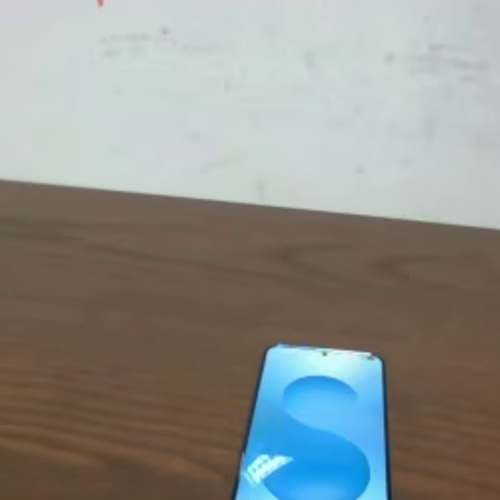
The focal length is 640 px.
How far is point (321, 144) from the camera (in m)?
0.564
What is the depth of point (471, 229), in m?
0.593
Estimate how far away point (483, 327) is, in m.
0.456
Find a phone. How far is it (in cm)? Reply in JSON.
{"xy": [312, 499], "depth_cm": 30.3}
